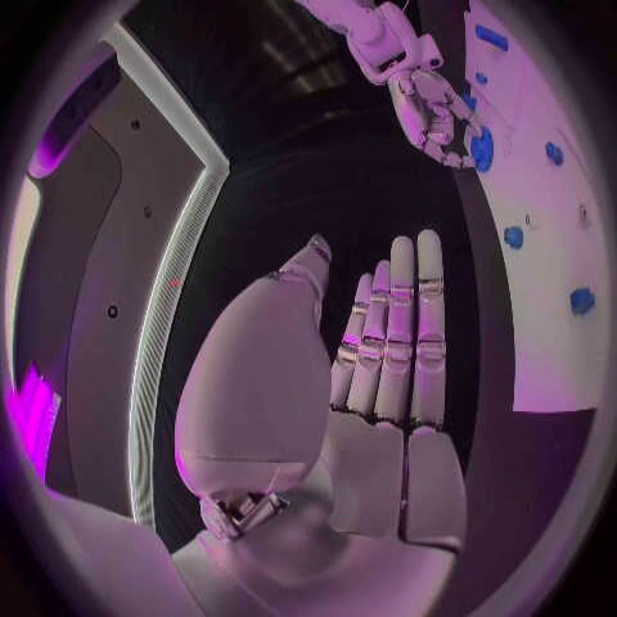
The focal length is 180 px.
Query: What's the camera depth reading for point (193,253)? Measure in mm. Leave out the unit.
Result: 1223
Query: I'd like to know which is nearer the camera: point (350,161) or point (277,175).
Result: point (350,161)
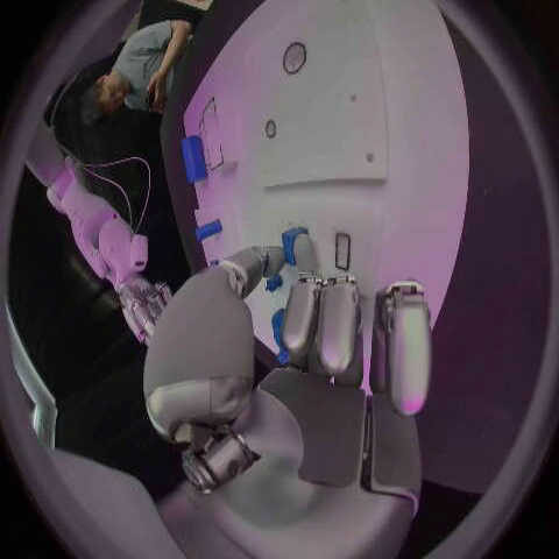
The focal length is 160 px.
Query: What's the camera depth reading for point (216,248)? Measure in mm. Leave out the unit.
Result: 273
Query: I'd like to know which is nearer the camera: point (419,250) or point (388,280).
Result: point (419,250)
